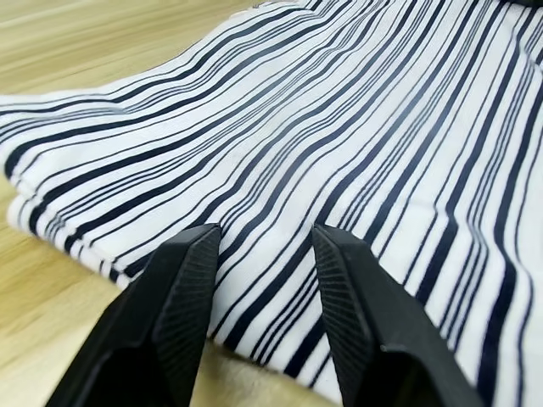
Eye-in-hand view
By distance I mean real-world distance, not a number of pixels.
The estimated distance from point (357, 217) to point (69, 327) is 115 mm.
The range from the camera to point (46, 304) is 94 mm.
The estimated depth of point (69, 327) from the camera is 91 mm.
